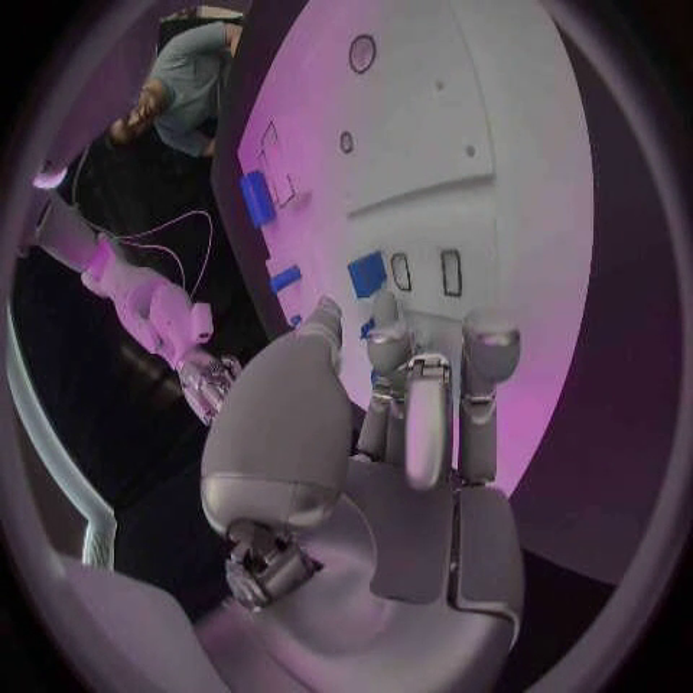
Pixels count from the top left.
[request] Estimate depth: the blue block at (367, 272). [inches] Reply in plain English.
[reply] 5.1 in from the camera.
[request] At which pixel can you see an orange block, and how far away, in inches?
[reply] I don't see an orange block.
